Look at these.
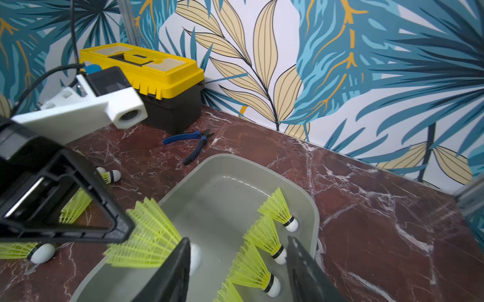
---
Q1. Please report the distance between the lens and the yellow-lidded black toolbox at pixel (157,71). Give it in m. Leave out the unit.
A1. 0.431

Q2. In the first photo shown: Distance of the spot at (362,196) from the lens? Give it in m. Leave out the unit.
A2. 0.427

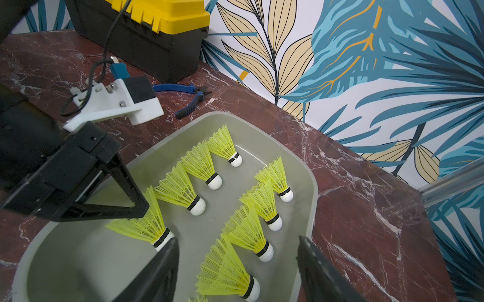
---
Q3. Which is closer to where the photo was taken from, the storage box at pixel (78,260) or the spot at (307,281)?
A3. spot at (307,281)

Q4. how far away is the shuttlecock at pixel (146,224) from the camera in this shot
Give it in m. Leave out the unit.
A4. 0.216

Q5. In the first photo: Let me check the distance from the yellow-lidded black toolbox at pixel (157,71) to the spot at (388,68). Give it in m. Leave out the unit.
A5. 0.573

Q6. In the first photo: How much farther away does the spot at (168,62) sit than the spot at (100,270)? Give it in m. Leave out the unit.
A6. 0.264

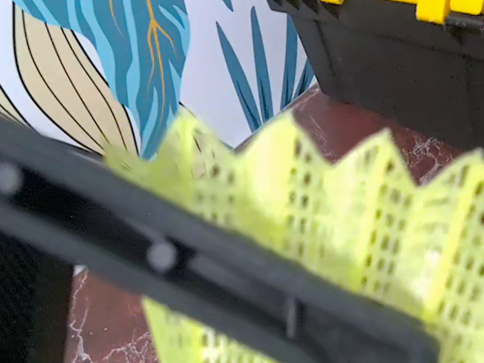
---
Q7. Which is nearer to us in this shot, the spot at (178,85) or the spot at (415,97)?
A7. spot at (415,97)

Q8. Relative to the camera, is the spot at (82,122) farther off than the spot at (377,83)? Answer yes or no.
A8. Yes.

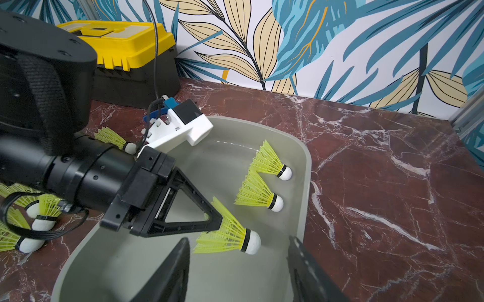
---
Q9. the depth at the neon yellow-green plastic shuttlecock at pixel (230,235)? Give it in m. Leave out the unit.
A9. 0.206

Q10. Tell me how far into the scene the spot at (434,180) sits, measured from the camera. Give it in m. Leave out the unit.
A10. 0.326

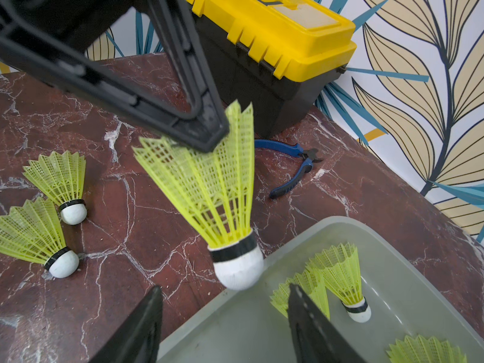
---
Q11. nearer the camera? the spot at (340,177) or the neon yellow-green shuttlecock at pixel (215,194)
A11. neon yellow-green shuttlecock at pixel (215,194)

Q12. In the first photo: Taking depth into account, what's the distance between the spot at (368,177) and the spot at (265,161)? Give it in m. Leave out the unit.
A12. 0.291

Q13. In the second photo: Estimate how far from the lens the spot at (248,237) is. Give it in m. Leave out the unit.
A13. 0.238

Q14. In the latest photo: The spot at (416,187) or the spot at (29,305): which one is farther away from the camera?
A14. spot at (416,187)

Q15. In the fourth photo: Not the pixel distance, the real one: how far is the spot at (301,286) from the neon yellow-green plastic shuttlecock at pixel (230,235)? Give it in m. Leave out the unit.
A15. 0.139

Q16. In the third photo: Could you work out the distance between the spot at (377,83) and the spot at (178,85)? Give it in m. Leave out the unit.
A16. 0.240

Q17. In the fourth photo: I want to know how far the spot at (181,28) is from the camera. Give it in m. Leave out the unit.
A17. 0.564

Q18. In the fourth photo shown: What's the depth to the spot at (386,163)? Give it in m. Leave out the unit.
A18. 0.356

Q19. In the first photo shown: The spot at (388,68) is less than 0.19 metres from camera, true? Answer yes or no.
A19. No.

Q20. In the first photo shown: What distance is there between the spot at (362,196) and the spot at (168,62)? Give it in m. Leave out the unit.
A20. 0.622

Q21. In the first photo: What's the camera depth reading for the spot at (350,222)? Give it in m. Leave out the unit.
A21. 0.372

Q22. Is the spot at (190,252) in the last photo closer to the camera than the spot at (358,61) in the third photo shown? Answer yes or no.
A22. Yes.

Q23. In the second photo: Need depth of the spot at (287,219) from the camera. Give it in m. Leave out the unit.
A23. 0.311

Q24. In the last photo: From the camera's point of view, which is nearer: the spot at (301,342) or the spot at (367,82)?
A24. spot at (301,342)

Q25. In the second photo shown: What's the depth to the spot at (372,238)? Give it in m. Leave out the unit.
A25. 0.350

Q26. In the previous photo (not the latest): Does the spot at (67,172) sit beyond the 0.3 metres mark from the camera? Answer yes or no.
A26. No.

